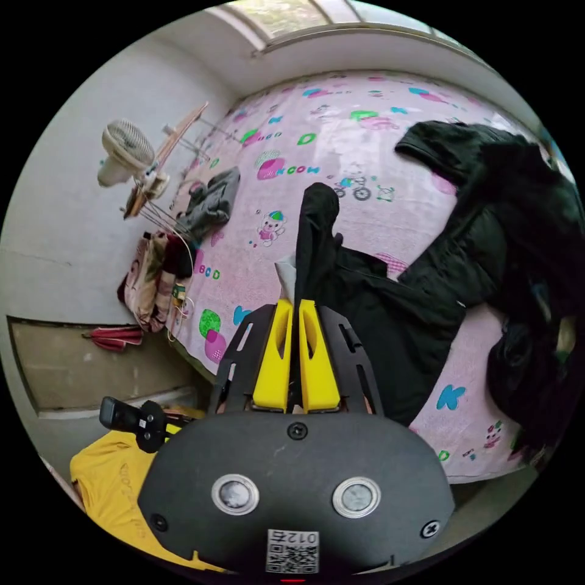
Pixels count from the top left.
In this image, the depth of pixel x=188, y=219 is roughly twenty-five inches.
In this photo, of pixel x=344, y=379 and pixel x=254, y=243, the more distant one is pixel x=254, y=243.
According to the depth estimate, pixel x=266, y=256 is twenty inches from the camera.
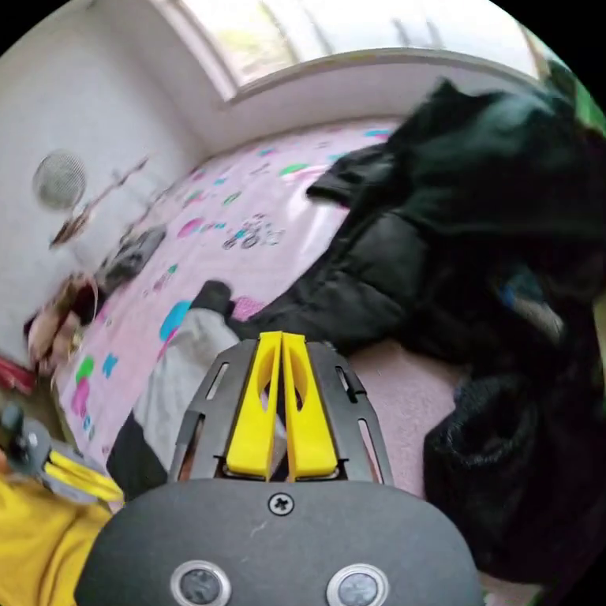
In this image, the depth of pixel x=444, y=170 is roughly ten inches.
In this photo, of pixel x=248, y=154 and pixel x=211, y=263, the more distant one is pixel x=248, y=154.
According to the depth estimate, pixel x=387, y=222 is thirteen inches from the camera.
